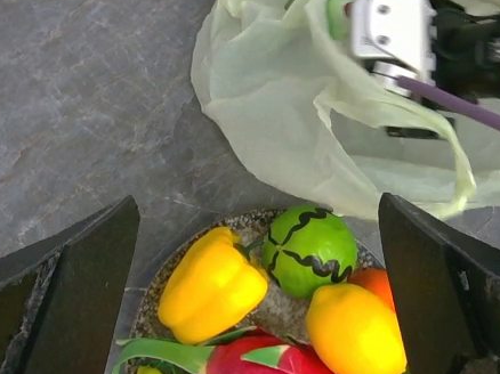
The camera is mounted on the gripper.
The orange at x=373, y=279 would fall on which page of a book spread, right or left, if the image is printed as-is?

right

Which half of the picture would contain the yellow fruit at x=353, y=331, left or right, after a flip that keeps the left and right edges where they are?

right

